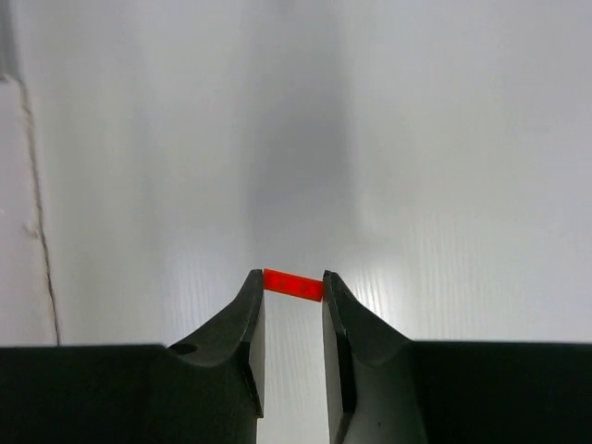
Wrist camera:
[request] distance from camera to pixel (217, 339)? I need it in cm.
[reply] Roughly 8.1 centimetres from the viewpoint.
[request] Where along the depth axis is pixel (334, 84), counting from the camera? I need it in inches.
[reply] 10.7 inches or so.
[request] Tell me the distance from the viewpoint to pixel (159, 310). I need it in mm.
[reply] Close to 296 millimetres.
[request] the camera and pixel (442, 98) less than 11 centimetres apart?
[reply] no
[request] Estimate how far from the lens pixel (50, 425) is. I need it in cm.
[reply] The camera is 2.9 centimetres from pixel (50, 425).
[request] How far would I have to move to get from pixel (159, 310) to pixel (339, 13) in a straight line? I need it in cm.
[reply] About 27.1 centimetres.
